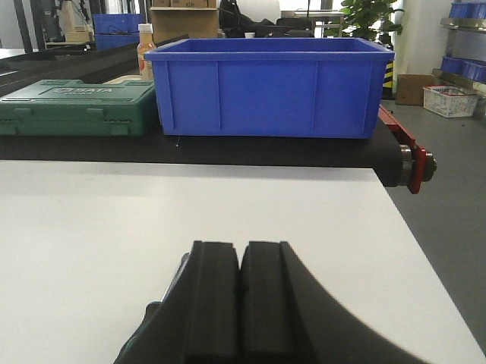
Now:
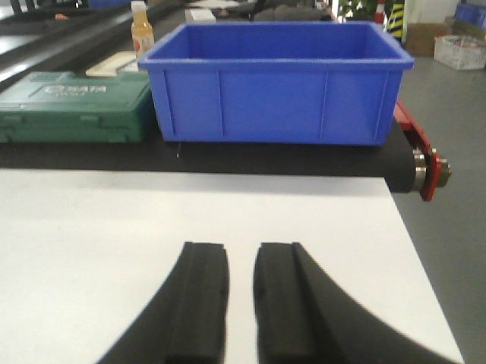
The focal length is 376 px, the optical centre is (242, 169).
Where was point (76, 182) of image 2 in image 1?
[78, 168]
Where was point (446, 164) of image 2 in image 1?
[431, 158]
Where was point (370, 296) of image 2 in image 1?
[359, 249]
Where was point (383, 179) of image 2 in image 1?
[372, 170]
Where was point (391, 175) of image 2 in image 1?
[380, 166]
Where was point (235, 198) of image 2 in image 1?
[231, 180]
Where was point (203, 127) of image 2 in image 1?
[202, 120]
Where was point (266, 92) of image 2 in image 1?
[262, 85]
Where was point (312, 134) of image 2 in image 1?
[304, 127]
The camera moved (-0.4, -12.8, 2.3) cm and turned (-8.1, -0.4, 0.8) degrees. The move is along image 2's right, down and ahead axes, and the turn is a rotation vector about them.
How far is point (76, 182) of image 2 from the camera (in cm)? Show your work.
In image 1: (78, 168)
Lens distortion: small
Corrected for the turn = (78, 168) rotated by (8.1, 0.4, -0.8) degrees = (79, 117)
Shift in y = 117 - 182 = -65 px
Pixels from centre = 117 - 169 = -52 px
Depth = (focal length * move down - pixels from centre * move ahead) / shift = (376 * (-12.8) - (-52) * 2.3) / (-65) = (-4812.8 - (-119.6)) / (-65) = -4693.2 / (-65) = 72.2 cm
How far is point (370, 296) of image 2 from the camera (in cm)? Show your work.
In image 1: (359, 249)
Lens distortion: small
Corrected for the turn = (359, 249) rotated by (8.1, 0.4, -0.8) degrees = (360, 193)
Shift in y = 193 - 296 = -103 px
Pixels from centre = 193 - 169 = 24 px
Depth = (focal length * move down - pixels from centre * move ahead) / shift = (376 * (-12.8) - 24 * 2.3) / (-103) = (-4812.8 - 55.2) / (-103) = -4868 / (-103) = 47.3 cm
